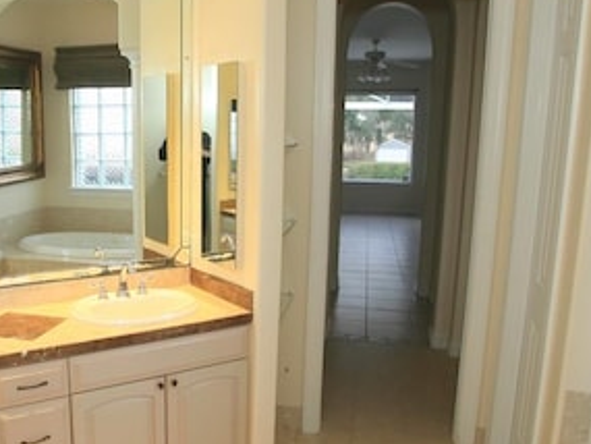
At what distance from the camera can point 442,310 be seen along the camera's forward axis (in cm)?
460

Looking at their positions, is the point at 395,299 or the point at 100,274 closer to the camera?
the point at 100,274

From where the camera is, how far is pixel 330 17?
298cm

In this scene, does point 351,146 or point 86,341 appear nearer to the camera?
point 86,341

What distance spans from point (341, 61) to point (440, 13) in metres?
0.89

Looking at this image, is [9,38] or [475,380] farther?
[475,380]

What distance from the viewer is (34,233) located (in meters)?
2.64

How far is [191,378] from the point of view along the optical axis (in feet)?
8.04

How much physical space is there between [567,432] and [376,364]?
6.86 feet

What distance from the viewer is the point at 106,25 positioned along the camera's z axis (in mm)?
2757

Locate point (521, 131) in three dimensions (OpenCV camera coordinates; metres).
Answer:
(0.92, -0.37, 2.88)

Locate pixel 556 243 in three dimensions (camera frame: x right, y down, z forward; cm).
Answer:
(89, 8, 242)

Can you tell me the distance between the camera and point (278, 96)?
8.17 feet

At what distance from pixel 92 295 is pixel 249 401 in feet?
2.65

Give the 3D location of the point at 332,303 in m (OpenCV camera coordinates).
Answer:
(0.28, 0.69, 5.44)

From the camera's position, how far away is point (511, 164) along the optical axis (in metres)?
2.95

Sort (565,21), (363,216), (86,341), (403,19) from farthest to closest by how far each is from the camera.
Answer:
(363,216) → (403,19) → (565,21) → (86,341)

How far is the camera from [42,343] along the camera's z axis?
6.94 ft

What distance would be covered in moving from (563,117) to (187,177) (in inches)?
59.6

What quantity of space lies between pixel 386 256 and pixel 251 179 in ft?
18.7

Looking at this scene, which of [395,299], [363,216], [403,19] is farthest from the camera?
[363,216]

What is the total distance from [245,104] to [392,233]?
7.71m

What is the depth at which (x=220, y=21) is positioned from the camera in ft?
8.67
